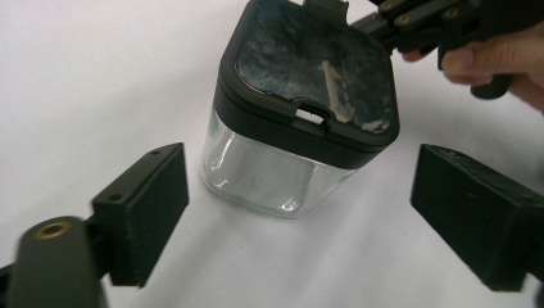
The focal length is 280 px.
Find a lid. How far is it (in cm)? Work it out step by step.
Location: (307, 73)
Opposite edges: (224, 53), (397, 115)
Size in pixels = √((397 - 224)² + (115 - 53)²) = 184 px
Physical size ≈ 7.3 cm
Distance = focal length × physical size / size in pixels = 280 × 7.3 / 184 = 11.1 cm
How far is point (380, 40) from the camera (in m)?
0.158
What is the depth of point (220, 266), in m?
0.144
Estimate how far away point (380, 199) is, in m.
0.198
